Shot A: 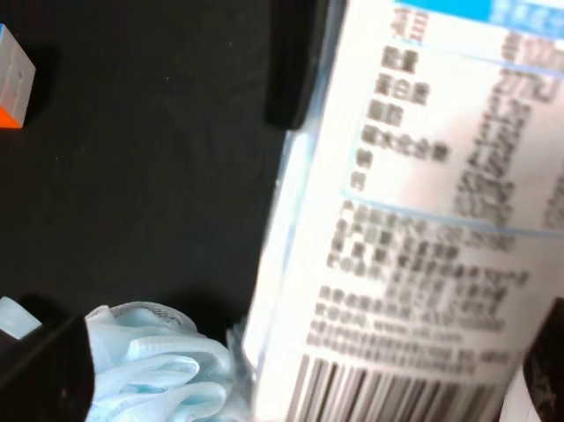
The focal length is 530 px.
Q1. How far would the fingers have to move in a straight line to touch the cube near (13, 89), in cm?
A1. 36.6 centimeters.

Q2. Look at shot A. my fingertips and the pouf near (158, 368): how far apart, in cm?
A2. 16.7 centimeters.

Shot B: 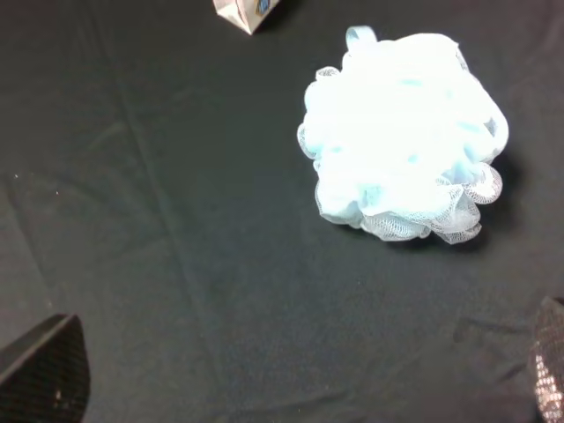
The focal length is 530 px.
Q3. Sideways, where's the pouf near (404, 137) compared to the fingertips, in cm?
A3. Right: 7.0 centimeters.

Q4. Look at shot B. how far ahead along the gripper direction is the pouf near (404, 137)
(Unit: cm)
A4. 21.9 centimeters.

